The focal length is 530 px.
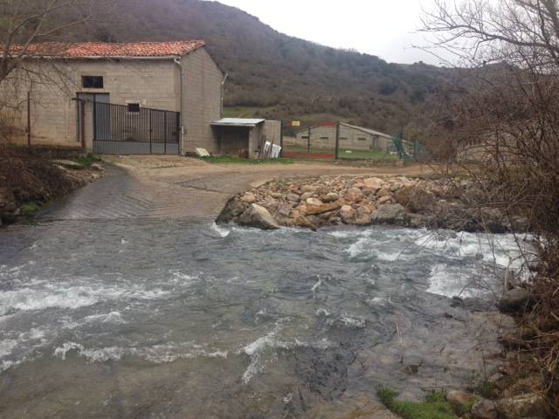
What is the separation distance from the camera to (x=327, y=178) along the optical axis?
706 inches

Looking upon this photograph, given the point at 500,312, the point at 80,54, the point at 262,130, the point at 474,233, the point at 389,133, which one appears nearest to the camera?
the point at 500,312

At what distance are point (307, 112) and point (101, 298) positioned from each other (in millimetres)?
60622

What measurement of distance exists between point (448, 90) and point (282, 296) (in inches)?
153

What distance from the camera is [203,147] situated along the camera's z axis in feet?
87.6

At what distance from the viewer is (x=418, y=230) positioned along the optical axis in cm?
1372

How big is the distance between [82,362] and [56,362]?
0.27 metres

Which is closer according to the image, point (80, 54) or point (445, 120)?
point (445, 120)

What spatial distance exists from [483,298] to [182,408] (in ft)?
16.9

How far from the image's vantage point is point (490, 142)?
224 inches

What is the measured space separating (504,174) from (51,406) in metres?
5.02

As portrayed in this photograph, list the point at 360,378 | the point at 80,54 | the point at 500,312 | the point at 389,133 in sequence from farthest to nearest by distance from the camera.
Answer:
the point at 389,133 → the point at 80,54 → the point at 500,312 → the point at 360,378

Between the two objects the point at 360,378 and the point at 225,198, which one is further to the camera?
the point at 225,198

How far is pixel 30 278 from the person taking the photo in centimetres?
838

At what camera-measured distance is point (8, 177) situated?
13102 millimetres

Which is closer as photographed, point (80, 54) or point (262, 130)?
point (80, 54)

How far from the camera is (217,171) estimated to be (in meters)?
18.6

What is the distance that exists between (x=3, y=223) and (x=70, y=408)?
8.67 meters

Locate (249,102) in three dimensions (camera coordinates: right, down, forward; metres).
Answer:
(-3.69, -13.09, 64.25)

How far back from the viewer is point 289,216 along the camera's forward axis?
1388 cm

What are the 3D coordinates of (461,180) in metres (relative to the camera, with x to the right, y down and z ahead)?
(2.40, -0.39, 6.91)

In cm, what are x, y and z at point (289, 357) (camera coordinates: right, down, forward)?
(11, 166, 588)

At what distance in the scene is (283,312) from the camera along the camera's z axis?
725 cm
